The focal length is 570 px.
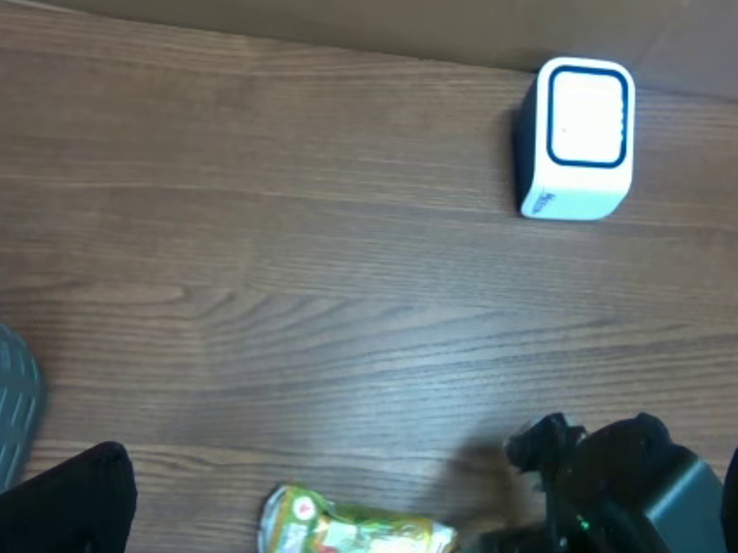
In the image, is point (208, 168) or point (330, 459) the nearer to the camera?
point (330, 459)

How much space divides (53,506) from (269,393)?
0.38 metres

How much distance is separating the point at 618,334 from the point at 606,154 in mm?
160

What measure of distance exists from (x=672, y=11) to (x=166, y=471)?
1.889 ft

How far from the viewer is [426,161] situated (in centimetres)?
53.1

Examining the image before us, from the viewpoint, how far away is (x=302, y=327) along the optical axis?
474mm

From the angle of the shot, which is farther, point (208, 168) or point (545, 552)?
point (208, 168)

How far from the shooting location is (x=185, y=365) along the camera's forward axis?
0.46 m

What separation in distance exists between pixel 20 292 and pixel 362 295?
26.7cm

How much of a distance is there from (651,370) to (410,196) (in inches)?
10.54

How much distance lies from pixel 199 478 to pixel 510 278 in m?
0.30

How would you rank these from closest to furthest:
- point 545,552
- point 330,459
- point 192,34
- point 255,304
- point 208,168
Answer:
point 545,552 < point 330,459 < point 255,304 < point 208,168 < point 192,34

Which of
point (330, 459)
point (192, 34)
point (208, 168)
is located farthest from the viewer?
point (192, 34)

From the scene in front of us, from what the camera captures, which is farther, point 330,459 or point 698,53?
point 698,53

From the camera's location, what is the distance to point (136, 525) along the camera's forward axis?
0.42 m

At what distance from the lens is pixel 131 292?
0.47 metres

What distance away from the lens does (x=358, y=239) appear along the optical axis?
0.50 meters

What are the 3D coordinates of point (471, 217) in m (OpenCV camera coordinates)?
(0.096, -0.055, 0.516)

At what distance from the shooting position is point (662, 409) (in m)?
0.47

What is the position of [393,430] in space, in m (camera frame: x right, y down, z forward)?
(0.021, 0.123, 0.454)

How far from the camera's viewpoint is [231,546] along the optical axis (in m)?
0.42

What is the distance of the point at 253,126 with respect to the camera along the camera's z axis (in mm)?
528

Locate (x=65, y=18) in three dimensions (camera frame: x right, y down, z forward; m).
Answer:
(-0.279, -0.239, 0.548)
